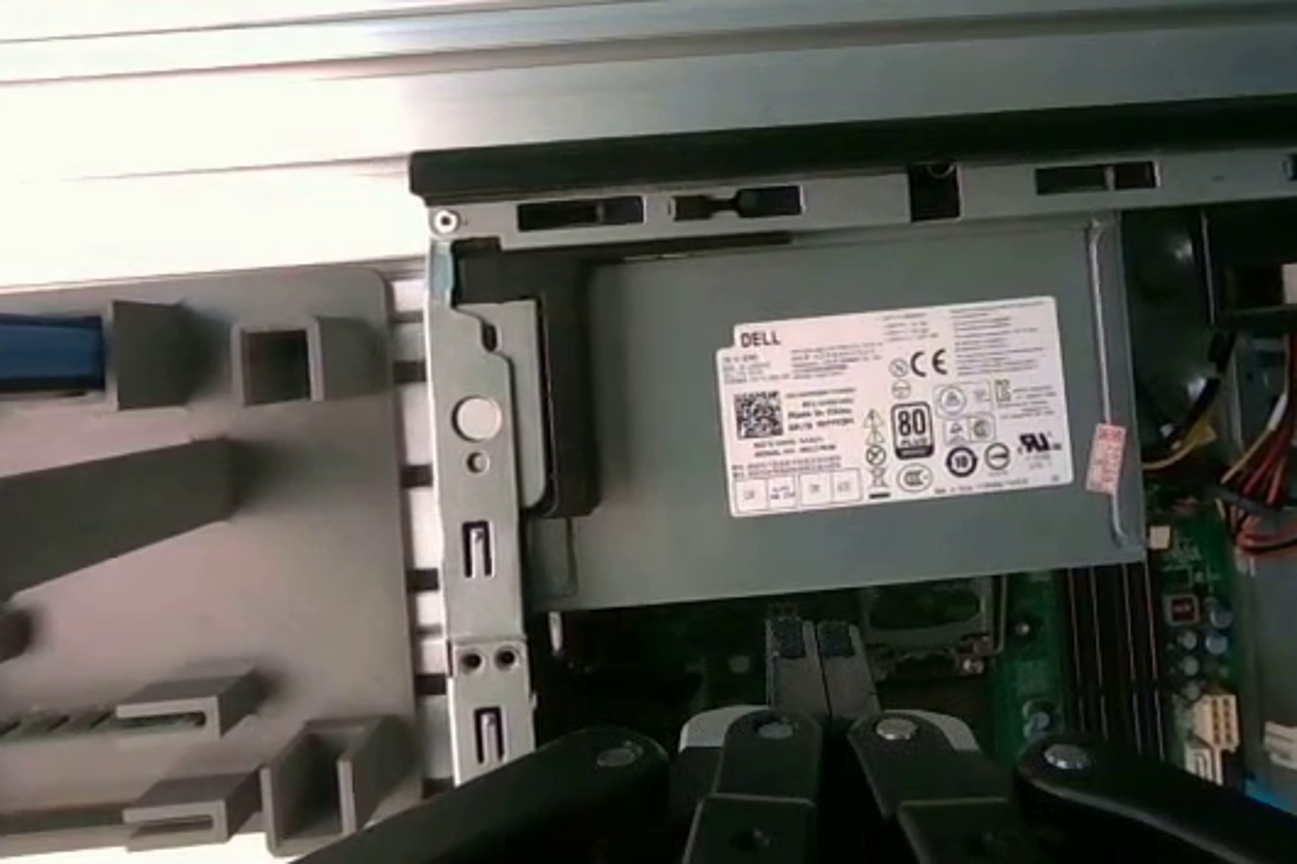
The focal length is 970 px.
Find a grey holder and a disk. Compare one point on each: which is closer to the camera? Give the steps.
Grey holder: pixel (204, 507), depth ~ 34.5 cm
Disk: pixel (23, 351), depth ~ 29.0 cm
Comparison: 29.0 < 34.5
Closer: disk
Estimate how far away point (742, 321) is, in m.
0.217
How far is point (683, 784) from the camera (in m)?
0.105
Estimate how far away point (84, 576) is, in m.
0.360
